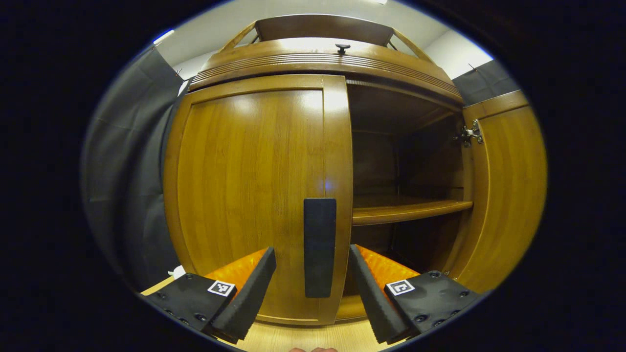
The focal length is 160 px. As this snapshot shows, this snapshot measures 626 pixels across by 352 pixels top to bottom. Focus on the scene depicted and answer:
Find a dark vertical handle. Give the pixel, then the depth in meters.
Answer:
[319,247], 0.154 meters

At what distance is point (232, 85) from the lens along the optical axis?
7.13 inches

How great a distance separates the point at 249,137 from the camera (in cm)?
18.5

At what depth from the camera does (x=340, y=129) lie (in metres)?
0.18

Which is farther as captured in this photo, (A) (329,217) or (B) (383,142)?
(B) (383,142)

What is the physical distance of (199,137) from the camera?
181mm

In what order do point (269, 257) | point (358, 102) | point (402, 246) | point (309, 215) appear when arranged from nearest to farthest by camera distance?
1. point (269, 257)
2. point (309, 215)
3. point (358, 102)
4. point (402, 246)

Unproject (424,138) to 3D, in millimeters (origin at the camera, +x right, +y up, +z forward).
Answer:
(322, 129, 349)

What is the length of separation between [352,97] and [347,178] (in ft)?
0.60

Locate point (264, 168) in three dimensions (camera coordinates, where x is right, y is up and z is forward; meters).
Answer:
(-0.058, 0.013, 0.185)

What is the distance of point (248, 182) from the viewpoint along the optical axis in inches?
7.26

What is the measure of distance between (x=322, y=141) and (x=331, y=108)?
0.175ft

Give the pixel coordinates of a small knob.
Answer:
[342, 47]

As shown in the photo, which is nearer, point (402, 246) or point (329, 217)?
point (329, 217)

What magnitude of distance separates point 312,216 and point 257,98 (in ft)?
0.63

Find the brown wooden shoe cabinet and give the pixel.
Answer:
[323, 58]

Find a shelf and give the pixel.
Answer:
(406, 210)

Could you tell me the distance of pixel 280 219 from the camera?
0.18 m

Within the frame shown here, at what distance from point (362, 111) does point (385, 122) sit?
107 millimetres

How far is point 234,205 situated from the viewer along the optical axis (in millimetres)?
183

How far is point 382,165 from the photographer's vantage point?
52.3cm
